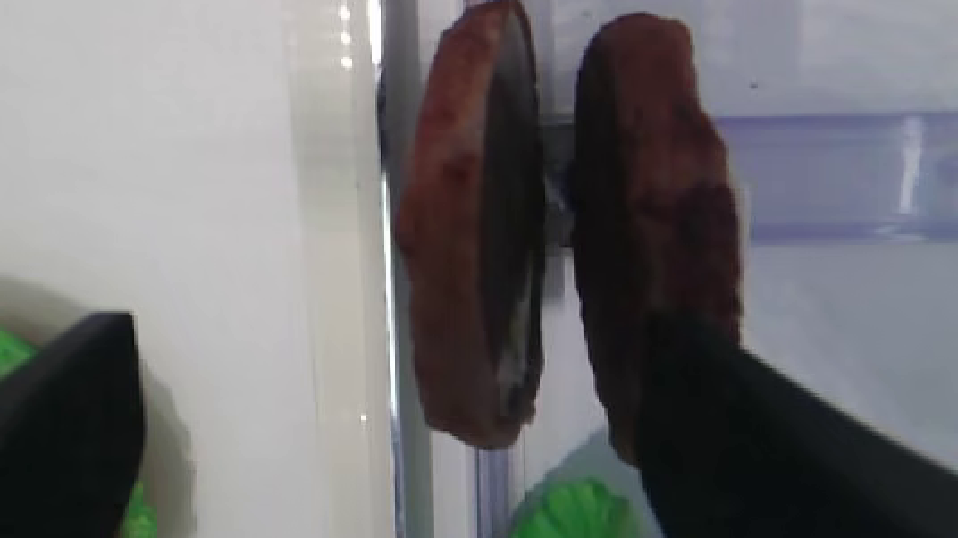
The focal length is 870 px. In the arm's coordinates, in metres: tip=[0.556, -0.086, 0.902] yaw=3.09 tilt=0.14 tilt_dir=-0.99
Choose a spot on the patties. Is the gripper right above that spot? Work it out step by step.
Patties: pixel (470, 242)
Spot straight below the gripper: (398, 303)
Offset right in the image ≈ 0.011 m
Offset up in the image ≈ 0.012 m
Image right, in the arm's axes = (cos(yaw), sin(yaw)) = (cos(3.09), sin(3.09)) = (-0.999, 0.052)
Image up, in the arm's axes = (-sin(yaw), cos(yaw)) = (-0.052, -0.999)
Move = offset right * image right + offset up * image up = 0.011 * (-0.999, 0.052) + 0.012 * (-0.052, -0.999) = (-0.012, -0.011) m
New position = tip + move = (0.556, -0.086) + (-0.012, -0.011) = (0.544, -0.097) m
Distance to move = sqrt((-0.012)^2 + (-0.011)^2) = 0.016 m
Lined up (within 0.02 m)? 0.016 < 0.02, so yes
